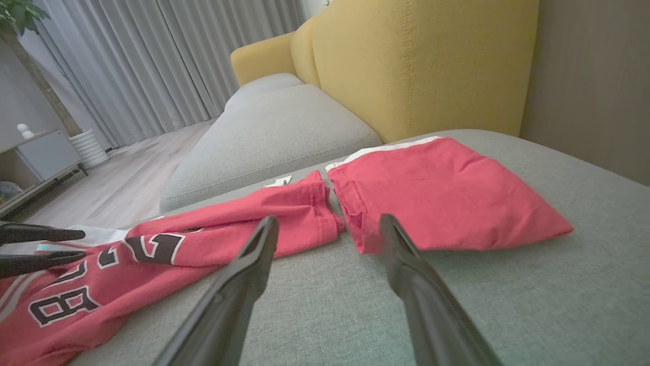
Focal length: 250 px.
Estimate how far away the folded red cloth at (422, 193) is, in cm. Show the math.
Real span ≈ 15.6 cm
Edge pixels: (337, 196), (534, 191)
Apparent span = sqrt((534 - 337)^2 + (196 - 191)^2) = 197 px
Depth = focal length * real span / apparent span = 250 * 15.6 / 197 = 19.8 cm
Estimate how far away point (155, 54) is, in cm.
289.5
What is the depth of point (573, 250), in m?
0.175
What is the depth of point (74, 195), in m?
1.960
